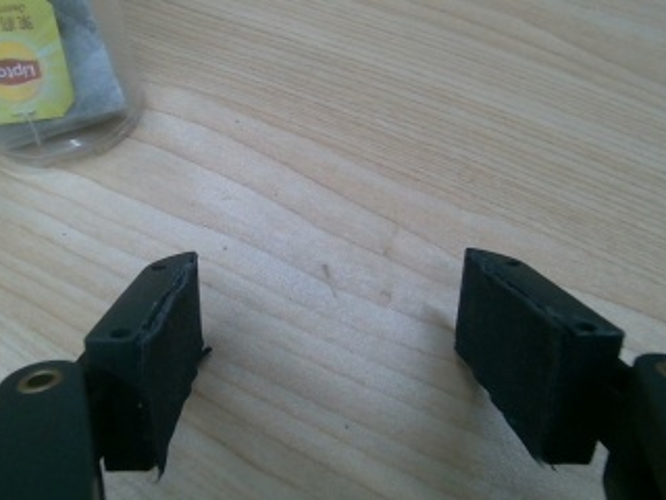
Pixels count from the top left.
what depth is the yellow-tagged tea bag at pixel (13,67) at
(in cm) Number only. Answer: 11.5
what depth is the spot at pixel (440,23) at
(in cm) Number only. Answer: 17.4
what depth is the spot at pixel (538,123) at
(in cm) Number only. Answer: 15.0
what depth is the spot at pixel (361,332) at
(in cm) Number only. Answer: 10.9
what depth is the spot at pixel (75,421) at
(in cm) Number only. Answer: 5.1
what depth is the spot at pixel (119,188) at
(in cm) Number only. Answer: 12.5
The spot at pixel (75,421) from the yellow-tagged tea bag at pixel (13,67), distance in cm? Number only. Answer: 11.0
